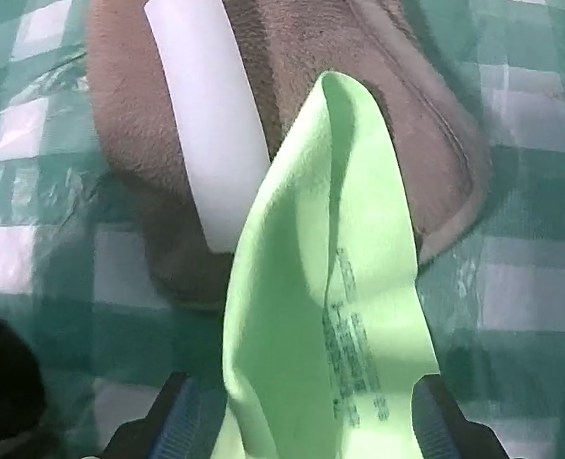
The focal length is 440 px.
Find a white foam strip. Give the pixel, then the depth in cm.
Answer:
[209,99], 9.9 cm

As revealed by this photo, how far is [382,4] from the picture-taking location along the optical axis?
0.118m

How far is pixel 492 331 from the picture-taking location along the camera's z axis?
0.409 feet

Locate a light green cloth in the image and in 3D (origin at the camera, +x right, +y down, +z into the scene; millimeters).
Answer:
(322, 339), at (12, 33, 129)

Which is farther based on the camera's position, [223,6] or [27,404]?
[27,404]

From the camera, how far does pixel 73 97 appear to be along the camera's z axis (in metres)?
0.165

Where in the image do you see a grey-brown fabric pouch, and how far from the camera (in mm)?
(266, 49), 102 mm

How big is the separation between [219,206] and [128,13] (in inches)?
2.40

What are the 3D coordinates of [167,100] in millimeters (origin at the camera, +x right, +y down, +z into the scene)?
(-29, -33, 106)

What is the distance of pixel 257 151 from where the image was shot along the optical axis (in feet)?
0.334

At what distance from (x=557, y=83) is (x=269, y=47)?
4.01 inches

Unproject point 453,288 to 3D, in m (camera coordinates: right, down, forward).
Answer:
(0.054, 0.018, 0.129)

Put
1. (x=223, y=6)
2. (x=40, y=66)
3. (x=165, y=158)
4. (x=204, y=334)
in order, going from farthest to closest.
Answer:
1. (x=40, y=66)
2. (x=204, y=334)
3. (x=165, y=158)
4. (x=223, y=6)

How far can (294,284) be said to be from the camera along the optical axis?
0.113 metres

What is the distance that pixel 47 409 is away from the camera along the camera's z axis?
0.158 m

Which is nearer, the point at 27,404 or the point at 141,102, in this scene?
the point at 141,102

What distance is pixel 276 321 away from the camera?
11.3 cm

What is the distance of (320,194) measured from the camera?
0.106m

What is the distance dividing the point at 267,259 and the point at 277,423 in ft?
0.180

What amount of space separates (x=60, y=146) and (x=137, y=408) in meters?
0.110
